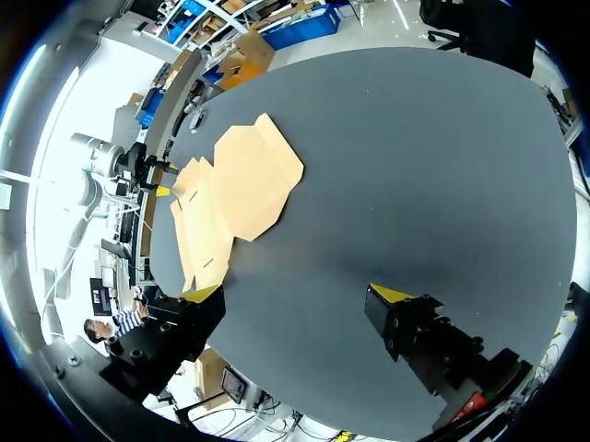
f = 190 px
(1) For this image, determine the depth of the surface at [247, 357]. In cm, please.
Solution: 29.7 cm
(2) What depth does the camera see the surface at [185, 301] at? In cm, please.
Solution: 7.8 cm
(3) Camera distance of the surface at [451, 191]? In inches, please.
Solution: 6.8 in
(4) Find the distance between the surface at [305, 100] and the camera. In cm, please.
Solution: 30.8 cm
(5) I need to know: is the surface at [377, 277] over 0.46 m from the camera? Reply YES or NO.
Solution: NO
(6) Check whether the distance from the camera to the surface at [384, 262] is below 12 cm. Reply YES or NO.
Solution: NO
